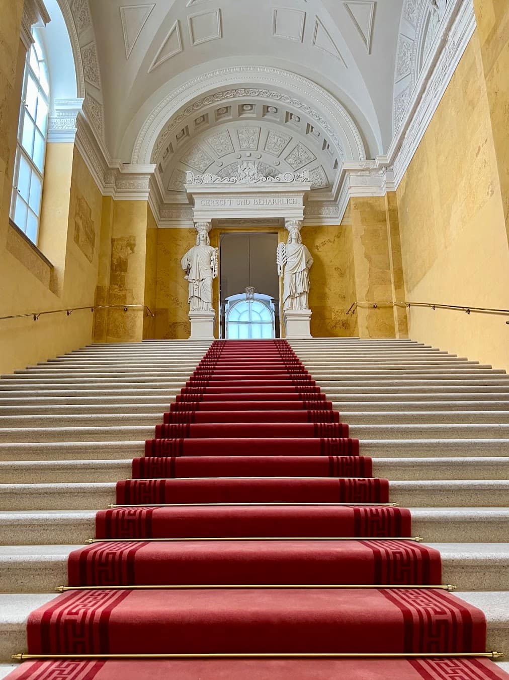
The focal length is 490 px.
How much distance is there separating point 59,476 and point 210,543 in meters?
1.41

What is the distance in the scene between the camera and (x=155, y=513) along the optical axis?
2826 millimetres

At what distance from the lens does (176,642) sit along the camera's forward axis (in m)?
2.00

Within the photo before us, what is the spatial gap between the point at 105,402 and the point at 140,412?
1.93 ft

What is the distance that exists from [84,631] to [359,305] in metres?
9.72

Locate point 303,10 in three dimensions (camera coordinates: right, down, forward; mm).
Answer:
(1107, -7507, 11203)

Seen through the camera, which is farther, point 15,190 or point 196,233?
point 196,233

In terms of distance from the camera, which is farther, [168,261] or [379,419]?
[168,261]

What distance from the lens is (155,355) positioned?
25.8 ft

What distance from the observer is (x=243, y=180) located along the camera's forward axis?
12586mm

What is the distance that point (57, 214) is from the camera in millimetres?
8773

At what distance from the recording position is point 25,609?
216cm

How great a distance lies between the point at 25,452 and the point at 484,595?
322cm

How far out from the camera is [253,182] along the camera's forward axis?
12.5 metres

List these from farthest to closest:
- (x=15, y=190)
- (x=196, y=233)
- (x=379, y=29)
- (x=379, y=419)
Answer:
1. (x=196, y=233)
2. (x=379, y=29)
3. (x=15, y=190)
4. (x=379, y=419)

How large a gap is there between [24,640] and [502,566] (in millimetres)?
2206

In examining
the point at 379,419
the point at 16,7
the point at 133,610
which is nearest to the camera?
the point at 133,610

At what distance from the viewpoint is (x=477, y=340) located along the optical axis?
22.5 ft

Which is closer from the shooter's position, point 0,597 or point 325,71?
point 0,597

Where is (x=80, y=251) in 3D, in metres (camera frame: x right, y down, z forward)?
(-3.37, -1.71, 9.52)

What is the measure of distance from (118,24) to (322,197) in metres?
6.18

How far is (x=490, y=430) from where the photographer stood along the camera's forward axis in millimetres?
4047

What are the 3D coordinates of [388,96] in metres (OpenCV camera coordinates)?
(3.12, -5.65, 11.43)
